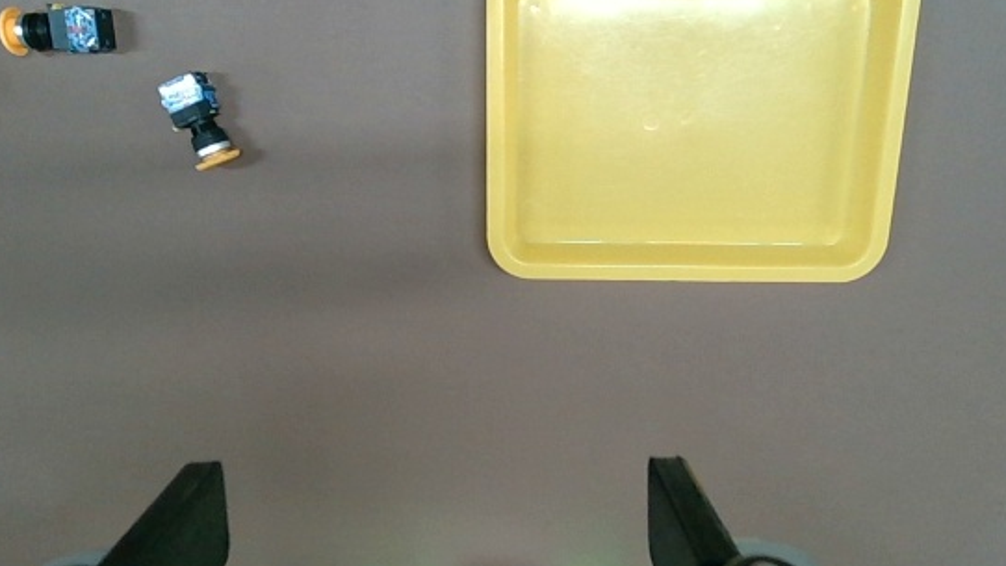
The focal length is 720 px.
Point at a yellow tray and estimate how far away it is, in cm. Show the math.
Pixel: (696, 110)
Opposite edges: (487, 117), (902, 117)
Size in the image = 902 - 487 = 415 px
True size ~ 33.4 cm
Depth = focal length * true size / size in the image = 720 * 33.4 / 415 = 57.9 cm
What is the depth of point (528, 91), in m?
0.60
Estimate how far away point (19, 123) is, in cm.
63.3
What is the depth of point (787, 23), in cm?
57.7
